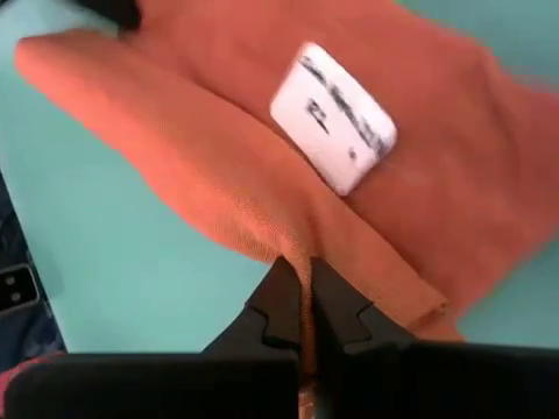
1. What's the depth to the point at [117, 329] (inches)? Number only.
11.7
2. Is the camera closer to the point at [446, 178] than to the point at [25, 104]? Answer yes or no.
Yes
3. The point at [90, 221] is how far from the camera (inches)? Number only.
11.8
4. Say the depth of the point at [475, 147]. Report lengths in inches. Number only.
4.6
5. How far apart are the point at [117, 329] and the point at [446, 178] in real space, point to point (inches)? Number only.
10.9
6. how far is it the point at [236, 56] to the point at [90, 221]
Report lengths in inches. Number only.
8.2
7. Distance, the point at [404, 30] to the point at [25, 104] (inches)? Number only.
14.4
